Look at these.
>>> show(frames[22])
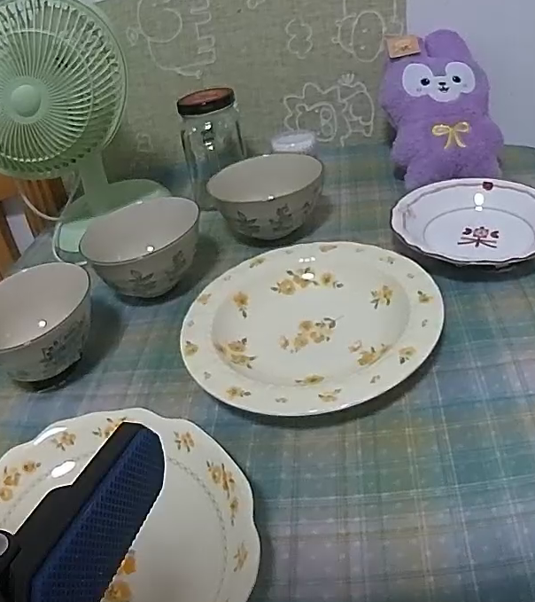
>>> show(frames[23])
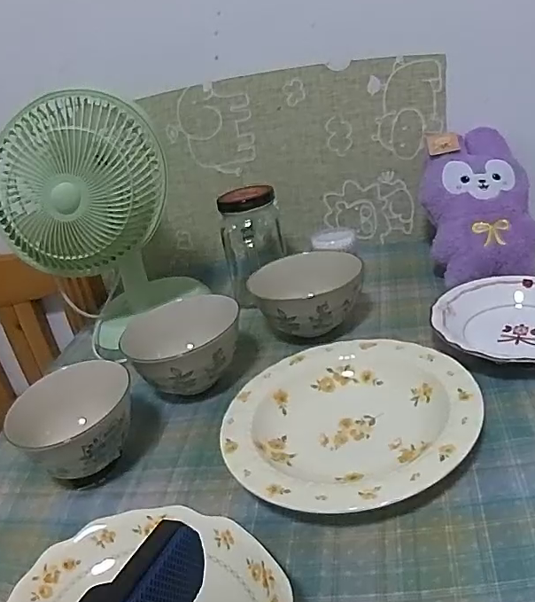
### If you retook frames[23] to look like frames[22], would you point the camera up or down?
Down

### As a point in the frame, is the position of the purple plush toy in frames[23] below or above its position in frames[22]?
Below

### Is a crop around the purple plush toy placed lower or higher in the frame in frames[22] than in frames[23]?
Higher

